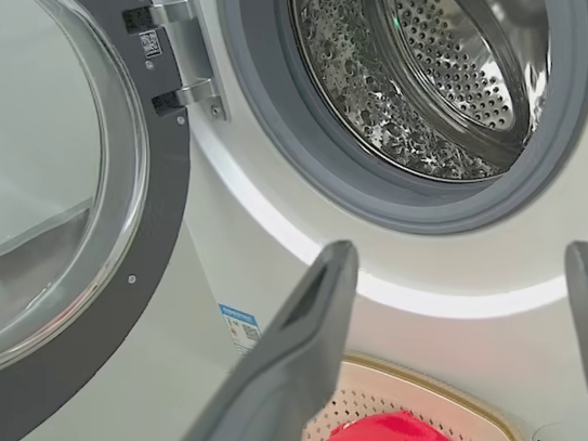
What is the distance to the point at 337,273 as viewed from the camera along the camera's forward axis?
0.306 ft

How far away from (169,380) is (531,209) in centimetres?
60.8

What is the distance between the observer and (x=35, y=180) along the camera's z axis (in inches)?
18.20

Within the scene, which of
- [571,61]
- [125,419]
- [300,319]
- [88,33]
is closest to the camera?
[300,319]

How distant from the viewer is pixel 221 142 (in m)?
0.56

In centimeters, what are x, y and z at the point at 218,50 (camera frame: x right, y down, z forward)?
(-6.5, -15.1, 50.1)

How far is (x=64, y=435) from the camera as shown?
2.554 feet

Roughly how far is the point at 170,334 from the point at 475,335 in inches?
22.98

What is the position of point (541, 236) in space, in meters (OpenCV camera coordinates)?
(0.185, 0.013, 0.374)

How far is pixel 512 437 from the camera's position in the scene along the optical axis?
0.42 metres

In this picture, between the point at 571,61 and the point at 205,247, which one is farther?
the point at 205,247

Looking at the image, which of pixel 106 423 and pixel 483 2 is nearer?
pixel 483 2

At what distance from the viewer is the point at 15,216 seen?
458 millimetres

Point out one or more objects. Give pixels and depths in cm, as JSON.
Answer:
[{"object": "drum", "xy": [419, 37], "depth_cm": 71.2}, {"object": "gasket", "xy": [257, 91], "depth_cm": 50.0}]

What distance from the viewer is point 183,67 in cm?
50.6

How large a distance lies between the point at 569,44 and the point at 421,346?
314mm

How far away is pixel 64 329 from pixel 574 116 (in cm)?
42.7

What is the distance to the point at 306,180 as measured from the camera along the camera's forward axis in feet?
1.69
